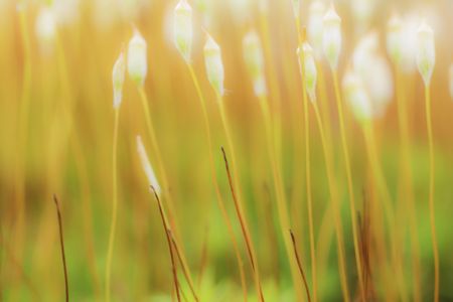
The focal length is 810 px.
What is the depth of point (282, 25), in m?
0.090
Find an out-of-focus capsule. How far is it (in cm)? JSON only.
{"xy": [255, 62], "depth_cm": 7.3}
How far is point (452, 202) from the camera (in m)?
0.093
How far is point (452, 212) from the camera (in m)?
0.092
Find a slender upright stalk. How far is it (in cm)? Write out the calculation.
Location: (156, 148)
Opposite edges: (141, 86), (174, 227)
Apparent size = sqrt((174 - 141)^2 + (227 - 86)^2) = 145 px
Real size ≈ 1.3 cm
Depth = focal length * real size / apparent size = 810 * 1.3 / 145 = 7.3 cm
